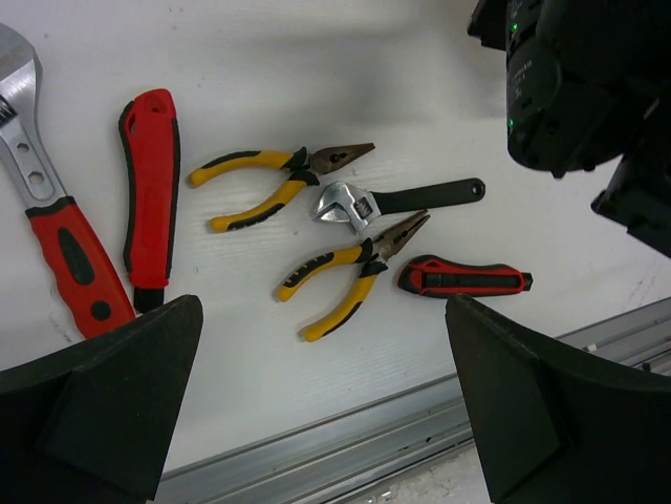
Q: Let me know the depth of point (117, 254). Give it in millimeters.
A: Looks like 292 mm.
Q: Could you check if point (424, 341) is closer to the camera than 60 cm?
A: Yes.
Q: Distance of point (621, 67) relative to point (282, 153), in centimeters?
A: About 23.4 cm.
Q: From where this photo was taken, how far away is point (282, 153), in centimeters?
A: Point (282, 153) sits about 33.0 cm away.
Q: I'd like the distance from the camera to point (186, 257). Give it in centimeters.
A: It's roughly 31.0 cm from the lens.
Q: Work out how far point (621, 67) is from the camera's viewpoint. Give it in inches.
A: Somewhere near 6.0 in.
